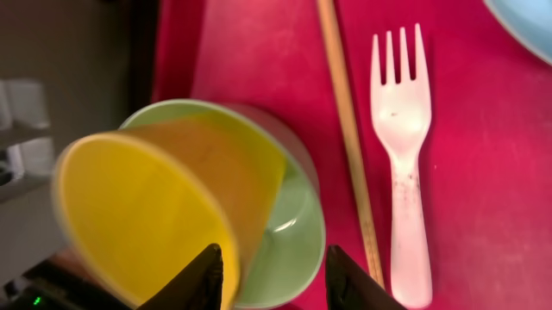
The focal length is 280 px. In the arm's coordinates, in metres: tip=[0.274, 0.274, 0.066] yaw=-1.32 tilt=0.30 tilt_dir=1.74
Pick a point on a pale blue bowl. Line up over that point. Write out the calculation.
Pale blue bowl: pixel (523, 15)
Going straight down, the gripper lands at: (307, 179)
Error right in the picture ≈ 0.074 m
Error up in the picture ≈ 0.076 m
Picture right, in the arm's axes = (cos(yaw), sin(yaw)) = (cos(-1.32), sin(-1.32)) = (0.248, -0.969)
Picture up, in the arm's axes = (-sin(yaw), cos(yaw)) = (0.969, 0.248)
Move = error right × picture right + error up × picture up = 0.074 × (0.248, -0.969) + 0.076 × (0.969, 0.248) = (0.092, -0.053) m
New position = tip + move = (0.274, 0.274) + (0.092, -0.053) = (0.366, 0.221) m
Distance to move = √(0.092² + (-0.053)²) = 0.106 m
Already lined up (within 0.02 m)? 0.106 ≥ 0.02, so no
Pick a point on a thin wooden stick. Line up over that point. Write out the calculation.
Thin wooden stick: pixel (351, 141)
Going straight down, the gripper lands at: (307, 179)
Error right in the picture ≈ 0.020 m
Error up in the picture ≈ 0.020 m
Picture right, in the arm's axes = (cos(yaw), sin(yaw)) = (cos(-1.32), sin(-1.32)) = (0.248, -0.969)
Picture up, in the arm's axes = (-sin(yaw), cos(yaw)) = (0.969, 0.248)
Move = error right × picture right + error up × picture up = 0.020 × (0.248, -0.969) + 0.020 × (0.969, 0.248) = (0.024, -0.014) m
New position = tip + move = (0.274, 0.274) + (0.024, -0.014) = (0.298, 0.260) m
Distance to move = √(0.024² + (-0.014)²) = 0.028 m
Already lined up (within 0.02 m)? 0.028 ≥ 0.02, so no
